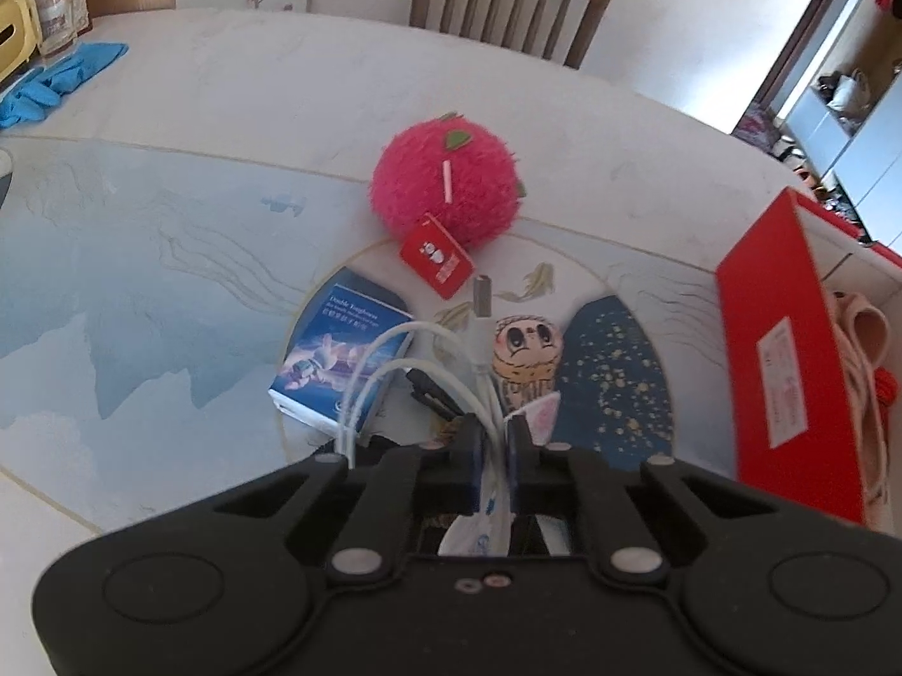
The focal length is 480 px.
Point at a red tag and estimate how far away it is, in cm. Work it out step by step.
Pixel: (437, 256)
Edge pixels: (411, 230), (464, 284)
Size in pixels = √((464 - 411)² + (284 - 230)²) = 76 px
Real size ≈ 4.6 cm
Depth = focal length × real size / size in pixels = 480 × 4.6 / 76 = 29.1 cm
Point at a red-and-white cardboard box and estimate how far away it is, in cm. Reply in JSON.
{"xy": [782, 365], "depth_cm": 26.0}
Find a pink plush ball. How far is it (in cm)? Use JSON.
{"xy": [445, 193], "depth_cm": 26.4}
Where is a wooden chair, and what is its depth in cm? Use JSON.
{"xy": [509, 9], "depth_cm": 96.1}
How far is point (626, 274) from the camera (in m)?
0.351
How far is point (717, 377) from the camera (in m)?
0.318
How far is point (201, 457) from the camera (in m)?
0.204
